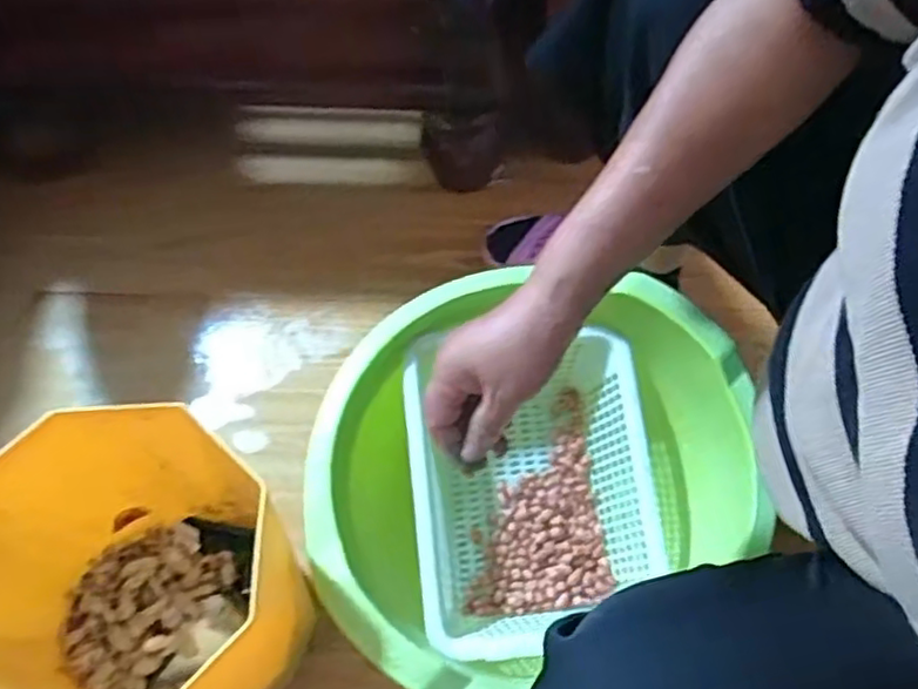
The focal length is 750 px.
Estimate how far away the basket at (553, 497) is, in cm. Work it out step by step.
Endpoints: (440, 337), (440, 655)
True size: about 30.9 cm
Apparent size = 655 - 337 = 318 px
Depth = focal length * true size / apparent size = 750 * 30.9 / 318 = 72.9 cm
